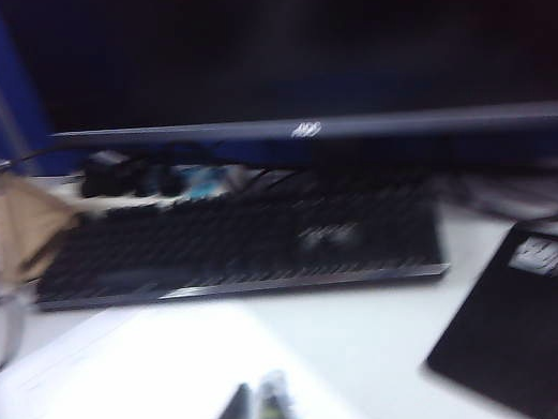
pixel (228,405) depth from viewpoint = 40.1 cm
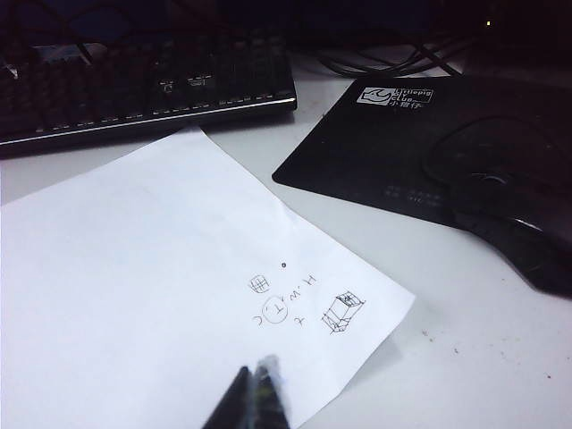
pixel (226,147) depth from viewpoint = 39.0 cm
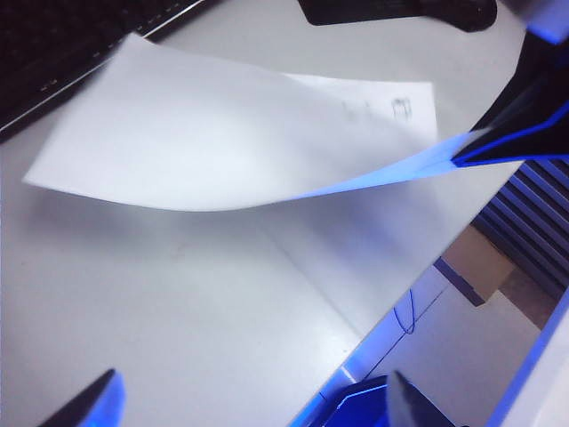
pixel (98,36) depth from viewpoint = 35.8 cm
